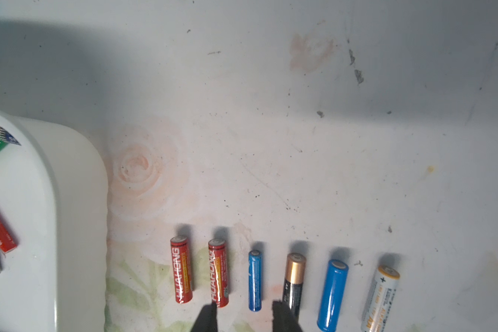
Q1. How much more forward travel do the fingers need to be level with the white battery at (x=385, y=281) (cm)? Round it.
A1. 6 cm

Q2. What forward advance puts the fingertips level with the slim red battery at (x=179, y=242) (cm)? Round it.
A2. 8 cm

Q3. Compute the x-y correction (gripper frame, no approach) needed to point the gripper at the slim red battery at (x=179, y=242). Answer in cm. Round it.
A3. left: 4 cm, down: 4 cm

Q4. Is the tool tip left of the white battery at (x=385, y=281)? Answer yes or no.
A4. yes

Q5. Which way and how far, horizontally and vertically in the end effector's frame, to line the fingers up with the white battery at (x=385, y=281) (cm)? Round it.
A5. right: 10 cm, down: 5 cm

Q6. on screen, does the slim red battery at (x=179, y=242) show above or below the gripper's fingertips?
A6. above

